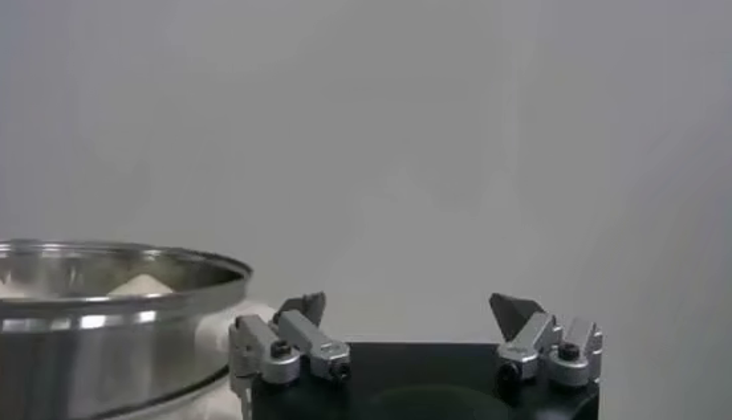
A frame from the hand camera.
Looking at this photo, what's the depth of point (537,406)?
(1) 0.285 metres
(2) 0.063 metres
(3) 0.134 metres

3

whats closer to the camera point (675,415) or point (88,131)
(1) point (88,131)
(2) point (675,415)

2

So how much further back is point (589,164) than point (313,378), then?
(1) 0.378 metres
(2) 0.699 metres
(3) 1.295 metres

1

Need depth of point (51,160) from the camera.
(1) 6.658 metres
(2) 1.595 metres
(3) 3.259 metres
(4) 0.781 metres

4

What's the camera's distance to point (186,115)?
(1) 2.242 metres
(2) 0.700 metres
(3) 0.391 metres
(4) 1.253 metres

2

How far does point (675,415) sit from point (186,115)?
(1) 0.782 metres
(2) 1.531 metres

1

